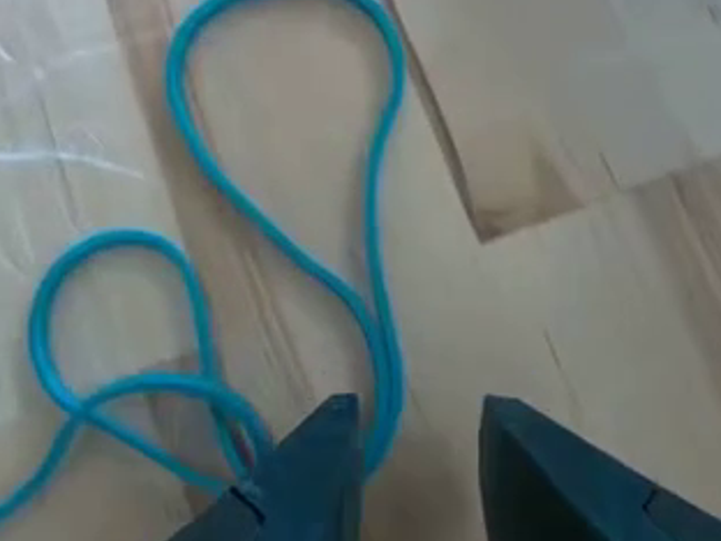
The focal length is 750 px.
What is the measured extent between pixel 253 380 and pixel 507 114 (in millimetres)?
59

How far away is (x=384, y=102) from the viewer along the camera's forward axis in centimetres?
12.6

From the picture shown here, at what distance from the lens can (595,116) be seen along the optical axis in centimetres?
12.4

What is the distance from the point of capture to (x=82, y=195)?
0.405 feet

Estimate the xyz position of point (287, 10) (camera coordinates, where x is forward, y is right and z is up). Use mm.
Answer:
(130, -12, 44)

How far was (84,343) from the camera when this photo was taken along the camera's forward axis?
11.8 cm

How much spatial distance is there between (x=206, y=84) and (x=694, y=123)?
0.263ft

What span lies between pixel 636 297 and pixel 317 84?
0.202 ft

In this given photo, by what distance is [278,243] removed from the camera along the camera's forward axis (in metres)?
0.119

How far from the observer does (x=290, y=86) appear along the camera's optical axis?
4.99 inches

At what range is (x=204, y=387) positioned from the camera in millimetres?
115

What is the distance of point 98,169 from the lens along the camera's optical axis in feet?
0.408

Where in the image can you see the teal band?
[278, 239]

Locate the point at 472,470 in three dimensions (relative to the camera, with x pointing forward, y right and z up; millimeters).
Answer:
(111, 17, -30)
